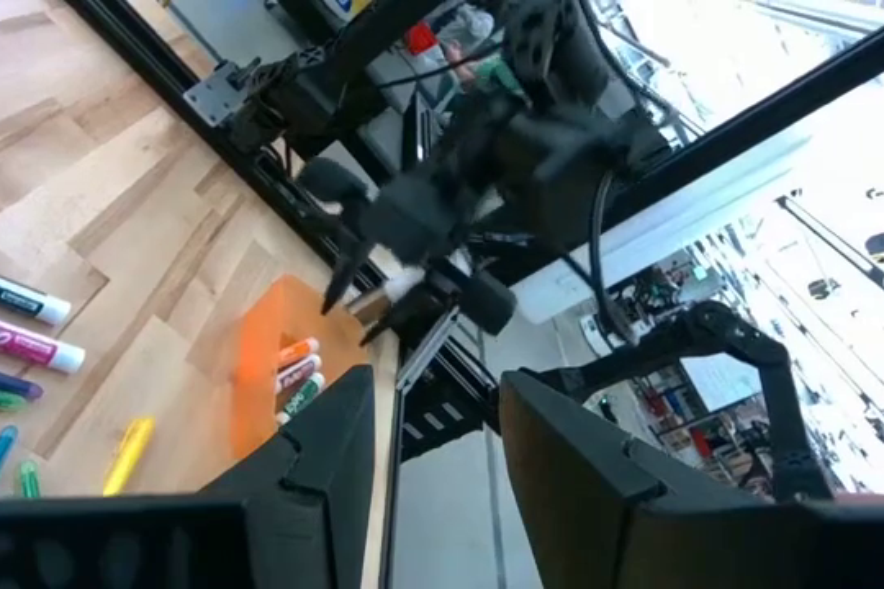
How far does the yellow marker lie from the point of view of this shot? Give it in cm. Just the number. 37.7
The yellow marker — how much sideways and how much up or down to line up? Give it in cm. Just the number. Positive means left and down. +19.5, +16.2
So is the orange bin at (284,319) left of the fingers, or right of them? left
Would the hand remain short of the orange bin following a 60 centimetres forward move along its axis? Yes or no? No
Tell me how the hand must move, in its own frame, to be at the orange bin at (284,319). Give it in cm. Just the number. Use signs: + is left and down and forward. +12.5, +14.6, +40.4
